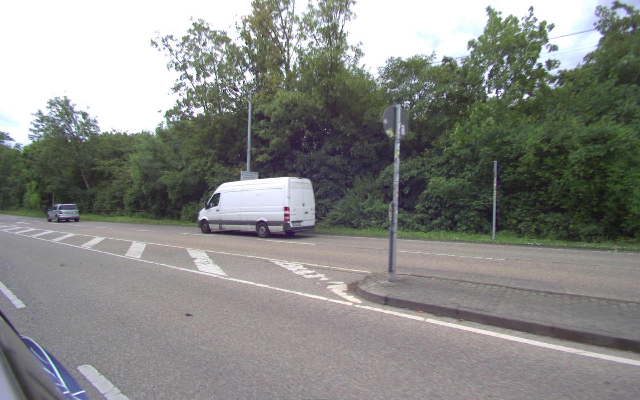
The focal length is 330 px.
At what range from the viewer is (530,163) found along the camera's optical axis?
12198 millimetres

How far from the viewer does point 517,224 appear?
12.8 m

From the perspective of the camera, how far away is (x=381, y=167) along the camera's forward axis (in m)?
19.1

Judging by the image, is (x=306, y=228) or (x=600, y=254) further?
(x=306, y=228)

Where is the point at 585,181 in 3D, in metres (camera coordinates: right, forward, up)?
(8.69, 10.70, 0.54)

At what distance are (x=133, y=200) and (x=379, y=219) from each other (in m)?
26.8

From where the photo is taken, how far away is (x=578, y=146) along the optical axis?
10.9 metres

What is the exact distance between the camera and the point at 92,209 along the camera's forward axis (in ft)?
133

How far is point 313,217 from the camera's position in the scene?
1268 centimetres

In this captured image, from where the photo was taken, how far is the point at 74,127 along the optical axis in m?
40.2

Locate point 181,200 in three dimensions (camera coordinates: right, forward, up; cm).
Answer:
(-1146, 2847, -17)

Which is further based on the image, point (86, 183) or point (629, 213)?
point (86, 183)

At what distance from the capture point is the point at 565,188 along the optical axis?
36.2 feet

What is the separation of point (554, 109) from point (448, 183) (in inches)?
170

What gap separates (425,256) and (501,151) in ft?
23.3

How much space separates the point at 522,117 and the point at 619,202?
460 centimetres

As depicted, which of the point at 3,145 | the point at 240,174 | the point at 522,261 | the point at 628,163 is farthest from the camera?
the point at 3,145

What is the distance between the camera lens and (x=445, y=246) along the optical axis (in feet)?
35.6

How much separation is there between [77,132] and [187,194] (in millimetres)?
26355

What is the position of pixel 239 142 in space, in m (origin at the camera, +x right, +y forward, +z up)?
(-5.43, 23.83, 3.94)

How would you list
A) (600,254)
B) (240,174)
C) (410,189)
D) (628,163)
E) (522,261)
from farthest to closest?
1. (240,174)
2. (410,189)
3. (628,163)
4. (600,254)
5. (522,261)

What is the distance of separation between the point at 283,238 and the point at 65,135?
123ft

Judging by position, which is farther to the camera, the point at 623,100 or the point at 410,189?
the point at 410,189
